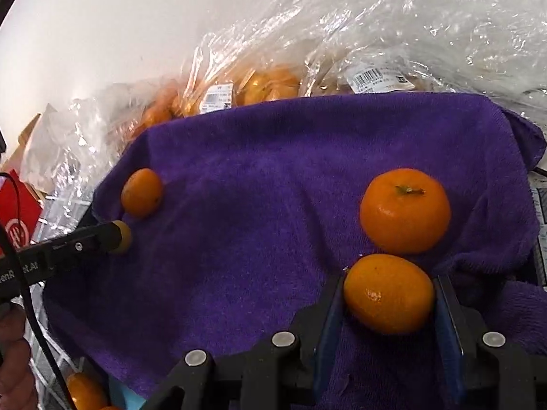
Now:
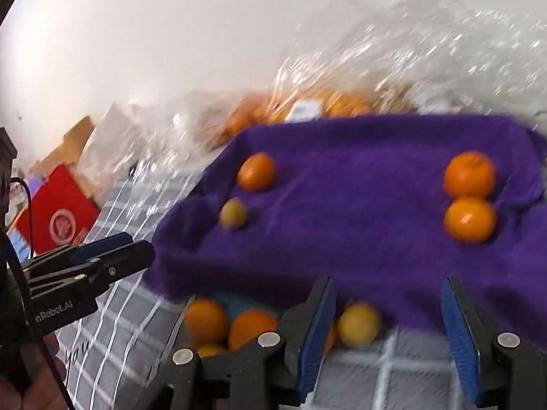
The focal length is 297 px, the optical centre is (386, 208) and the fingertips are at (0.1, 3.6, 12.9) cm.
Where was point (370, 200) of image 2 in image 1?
[263, 233]
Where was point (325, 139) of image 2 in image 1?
[228, 137]
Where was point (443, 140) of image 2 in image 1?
[380, 134]
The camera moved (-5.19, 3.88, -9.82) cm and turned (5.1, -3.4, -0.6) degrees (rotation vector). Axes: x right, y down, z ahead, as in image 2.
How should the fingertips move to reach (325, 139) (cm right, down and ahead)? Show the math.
In image 1: (228, 137)
Lens distortion: too large to triangulate
Estimated depth ≈ 33.0 cm
Right of the camera ≈ -7.0 cm
Down from the camera ≈ -7.9 cm
Offset = (right, down, depth) - fingertips = (-7.0, -7.9, 33.0) - (0.1, 3.6, 12.9) = (-7.1, -11.5, 20.1) cm
Between the fingers? no
